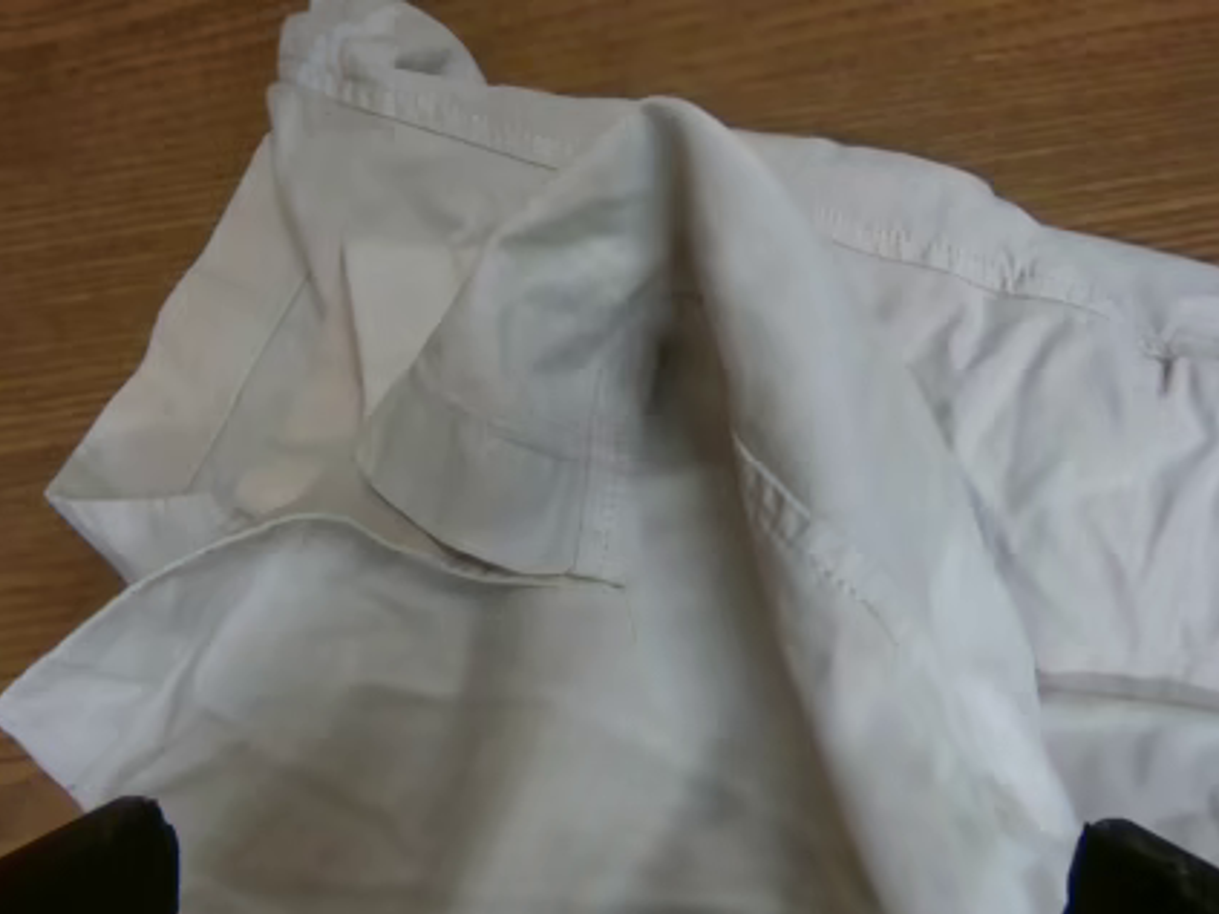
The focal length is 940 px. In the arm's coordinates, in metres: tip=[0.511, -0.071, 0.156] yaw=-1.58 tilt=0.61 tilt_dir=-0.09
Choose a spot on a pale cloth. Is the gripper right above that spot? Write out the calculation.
Pale cloth: pixel (540, 474)
Going straight down, the gripper lands at: (591, 740)
Gap right in the picture ≈ -0.014 m
Gap up in the picture ≈ 0.070 m
Picture right, in the arm's axes = (cos(yaw), sin(yaw)) = (cos(-1.58), sin(-1.58)) = (-0.009, -1.000)
Picture up, in the arm's axes = (-sin(yaw), cos(yaw)) = (1.000, -0.009)
Move = gap right × picture right + gap up × picture up = -0.014 × (-0.009, -1.000) + 0.070 × (1.000, -0.009) = (0.070, 0.013) m
New position = tip + move = (0.511, -0.071) + (0.070, 0.013) = (0.581, -0.058) m
Distance to move = √(0.070² + 0.013²) = 0.071 m
Lined up (within 0.02 m)? 0.071 ≥ 0.02, so no
